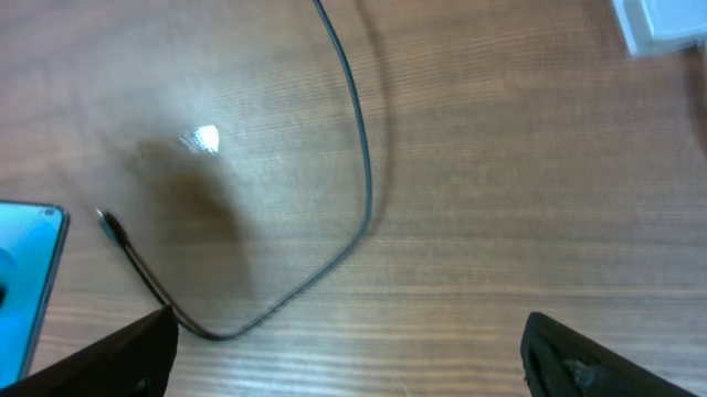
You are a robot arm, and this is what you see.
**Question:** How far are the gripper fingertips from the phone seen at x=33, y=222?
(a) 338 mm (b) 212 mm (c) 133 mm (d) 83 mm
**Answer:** b

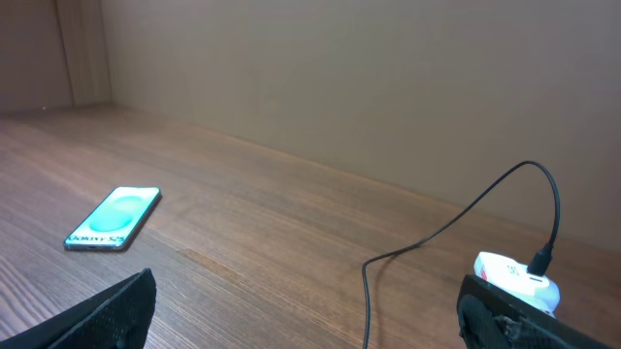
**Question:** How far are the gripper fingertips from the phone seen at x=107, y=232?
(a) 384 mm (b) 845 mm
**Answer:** a

